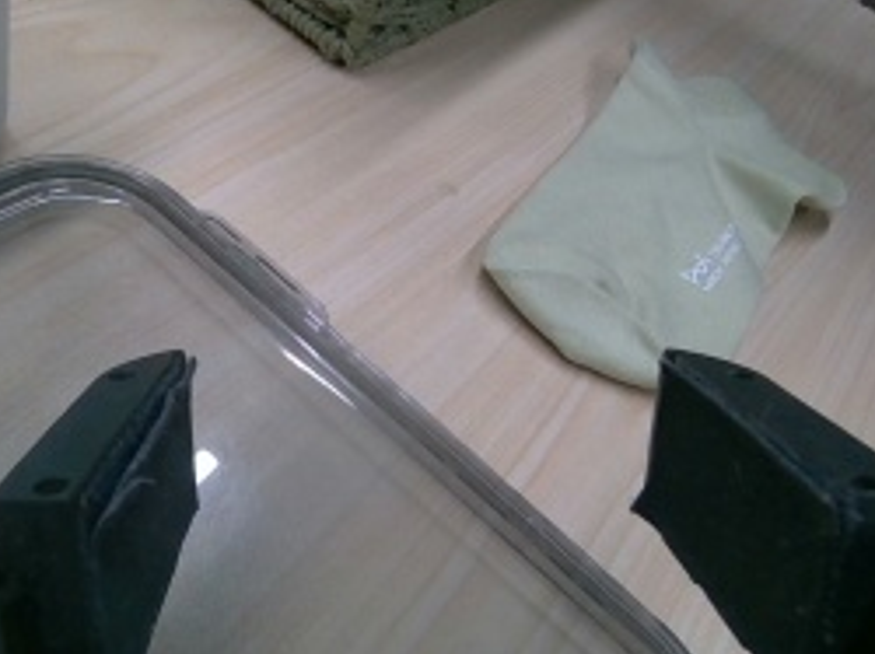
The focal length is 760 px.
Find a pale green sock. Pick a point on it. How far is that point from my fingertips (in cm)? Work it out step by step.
Where the fingertips would meet: pixel (416, 403), depth ≈ 11.4 cm
Pale green sock: pixel (631, 250), depth ≈ 23.1 cm
Forward = object depth − fingertip depth = 23.1 − 11.4 = 11.7 cm
Right of the fingertips ≈ 7.6 cm
Down from the fingertips ≈ -3.9 cm
Total distance = √(forward² + right² + down²) = √(11.7² + 7.6² + (-3.9)²) = 14.5 cm
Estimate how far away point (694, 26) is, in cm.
33.8
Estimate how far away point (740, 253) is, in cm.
24.8
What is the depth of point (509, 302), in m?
0.21
